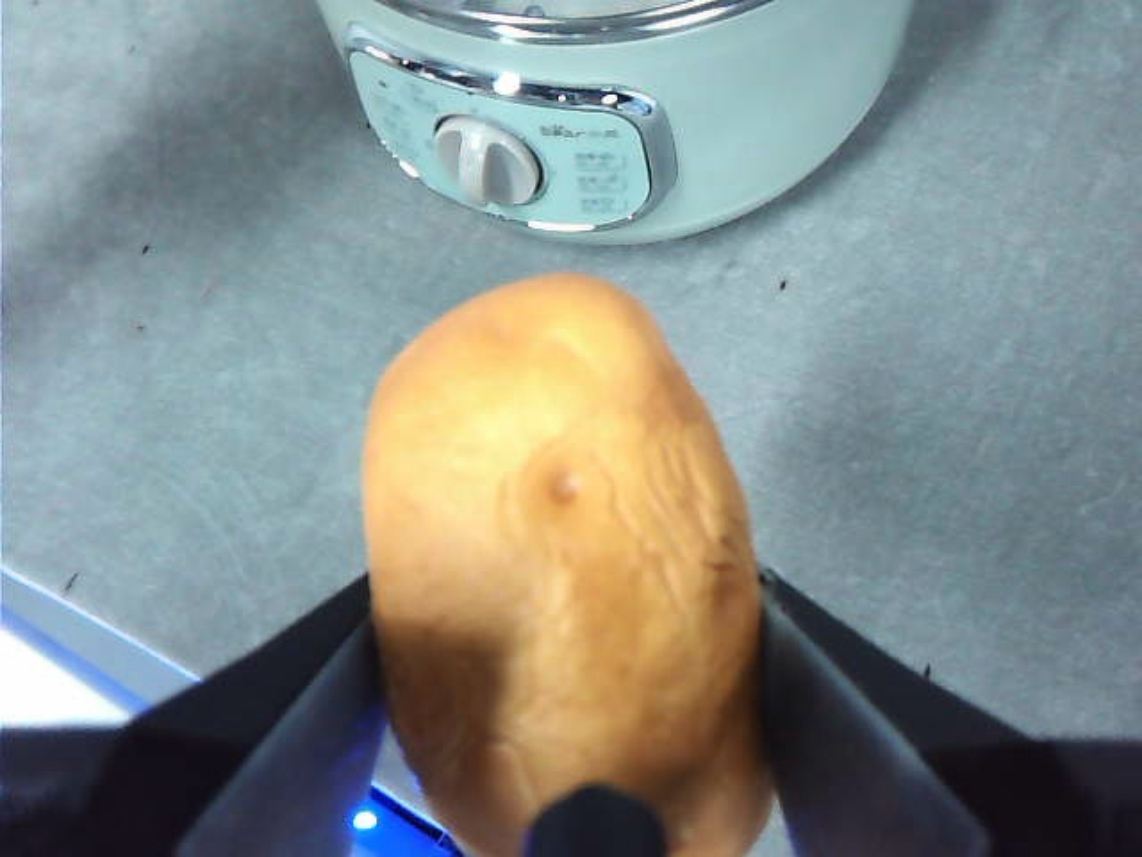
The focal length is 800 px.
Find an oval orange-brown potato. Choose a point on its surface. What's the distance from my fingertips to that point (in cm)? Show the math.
Where the fingertips would meet: at (584, 581), depth: about 13.4 cm
Oval orange-brown potato: at (564, 572), depth: about 9.2 cm
Forward = object depth - fingertip depth = 9.2 - 13.4 = -4.2 cm
Right of the fingertips: about -0.2 cm
Down from the fingertips: about -0.9 cm
Total distance = sqrt(forward^2 + right^2 + down^2) = sqrt((-4.2)^2 + (-0.2)^2 + (-0.9)^2) = 4.3 cm
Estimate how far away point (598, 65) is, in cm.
24.6
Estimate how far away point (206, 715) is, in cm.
8.1
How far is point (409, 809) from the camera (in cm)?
30.8
